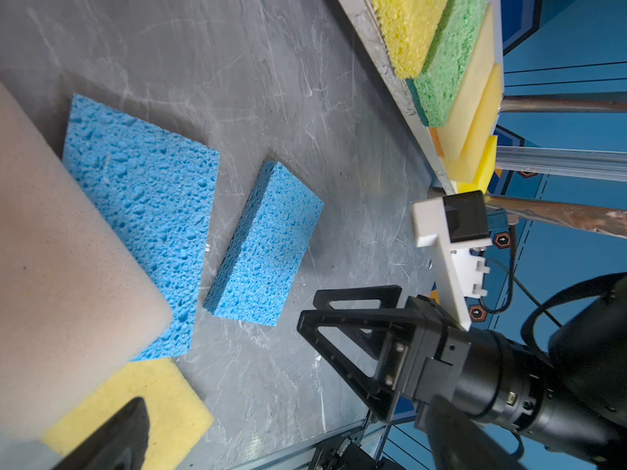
1. Find the gripper-frame vertical offset from the pointing axis to the pale tan sponge seen at [27, 305]. Use a full sentence.
Seen from the wrist camera, the pale tan sponge seen at [27, 305] sits off the gripper axis vertically, at 2.3 centimetres up.
2. Is 8 centimetres more than the distance from the fingertips to the yellow sponge seen at [180, 418]? True or false?
false
3. Do we move right or left to line up with the pale tan sponge seen at [27, 305]? Use a full sentence.
Relative to my fingers, the pale tan sponge seen at [27, 305] is on my left.
4. how much distance between gripper fingers and the blue sponge seen at [251, 285]
Use a full sentence.
The blue sponge seen at [251, 285] lies roughly 14.7 centimetres from the fingertips.
5. If the hand keeps moving straight where it points, how far until the fingertips are level with the pale tan sponge seen at [27, 305]? Use a full sentence.
The forward offset of the pale tan sponge seen at [27, 305] from the gripper's fingertips along the tool axis is 2.5 centimetres.
